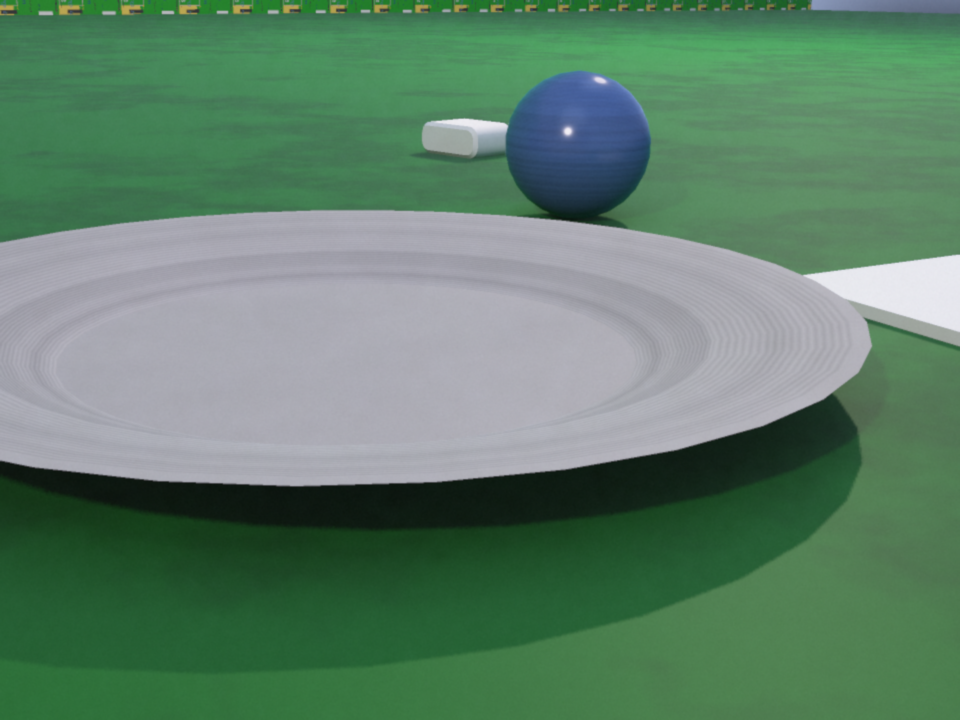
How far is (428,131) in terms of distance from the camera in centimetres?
61.3

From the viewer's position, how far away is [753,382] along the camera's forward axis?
0.22 meters

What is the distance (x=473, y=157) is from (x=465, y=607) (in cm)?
44.9

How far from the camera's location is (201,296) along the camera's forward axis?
31.4 centimetres

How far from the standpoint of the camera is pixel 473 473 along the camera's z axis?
173 mm

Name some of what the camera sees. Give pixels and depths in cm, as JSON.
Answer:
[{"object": "ball", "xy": [577, 144], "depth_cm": 41.9}, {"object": "plug", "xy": [464, 138], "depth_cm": 59.7}]

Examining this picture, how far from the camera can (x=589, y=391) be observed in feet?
0.81

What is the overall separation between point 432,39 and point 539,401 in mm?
1704

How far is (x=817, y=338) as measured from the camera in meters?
0.25

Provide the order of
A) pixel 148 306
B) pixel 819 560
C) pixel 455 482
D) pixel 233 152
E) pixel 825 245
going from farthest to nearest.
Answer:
pixel 233 152 > pixel 825 245 > pixel 148 306 > pixel 455 482 > pixel 819 560

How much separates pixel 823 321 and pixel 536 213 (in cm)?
21.1

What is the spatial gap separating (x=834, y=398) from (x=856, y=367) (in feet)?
0.11

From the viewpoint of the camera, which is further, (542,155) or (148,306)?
(542,155)

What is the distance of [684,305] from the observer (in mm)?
288

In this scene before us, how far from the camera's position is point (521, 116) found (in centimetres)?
43.1

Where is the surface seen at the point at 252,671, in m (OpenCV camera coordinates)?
(-0.027, 0.037, 0.152)

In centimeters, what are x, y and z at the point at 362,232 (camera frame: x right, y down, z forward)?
(-3.3, -3.6, 35.4)

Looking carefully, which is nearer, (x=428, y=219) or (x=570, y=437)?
(x=570, y=437)
